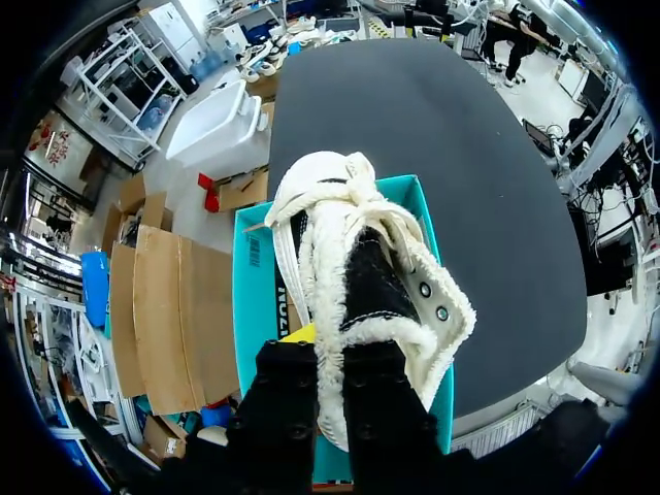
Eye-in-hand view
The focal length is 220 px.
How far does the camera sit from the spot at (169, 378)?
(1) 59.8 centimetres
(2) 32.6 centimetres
2
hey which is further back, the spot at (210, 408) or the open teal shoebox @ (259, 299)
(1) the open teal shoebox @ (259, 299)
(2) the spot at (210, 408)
2
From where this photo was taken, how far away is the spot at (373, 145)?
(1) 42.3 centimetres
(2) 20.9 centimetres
1
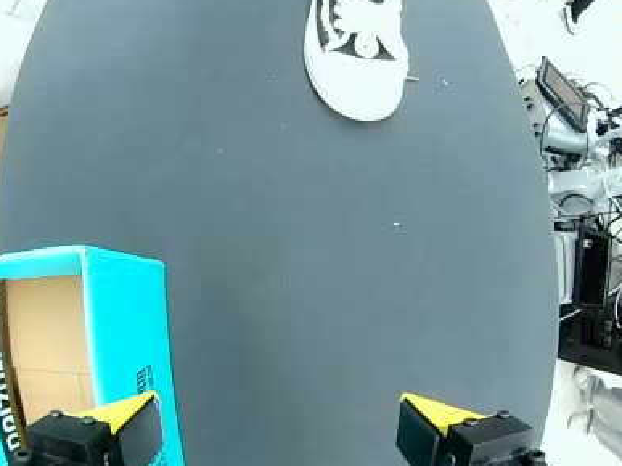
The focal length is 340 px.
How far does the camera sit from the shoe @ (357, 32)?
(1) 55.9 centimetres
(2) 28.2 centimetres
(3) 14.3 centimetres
2
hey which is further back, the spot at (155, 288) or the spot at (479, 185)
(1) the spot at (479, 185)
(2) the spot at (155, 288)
1
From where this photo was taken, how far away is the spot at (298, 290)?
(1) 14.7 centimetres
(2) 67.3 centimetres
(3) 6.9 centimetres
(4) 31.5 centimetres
4
